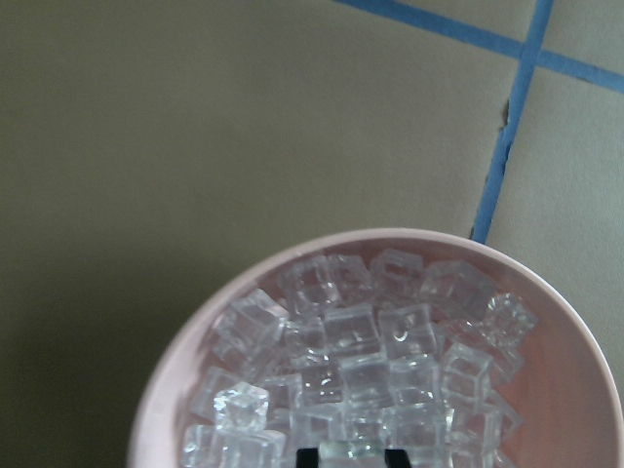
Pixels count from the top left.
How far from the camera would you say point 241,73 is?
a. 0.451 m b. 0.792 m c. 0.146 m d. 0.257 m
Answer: d. 0.257 m
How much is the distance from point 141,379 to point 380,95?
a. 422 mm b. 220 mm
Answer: b. 220 mm
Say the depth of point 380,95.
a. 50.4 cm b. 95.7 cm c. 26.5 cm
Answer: c. 26.5 cm
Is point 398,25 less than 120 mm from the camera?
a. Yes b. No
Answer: b. No
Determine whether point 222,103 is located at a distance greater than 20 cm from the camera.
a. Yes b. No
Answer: a. Yes
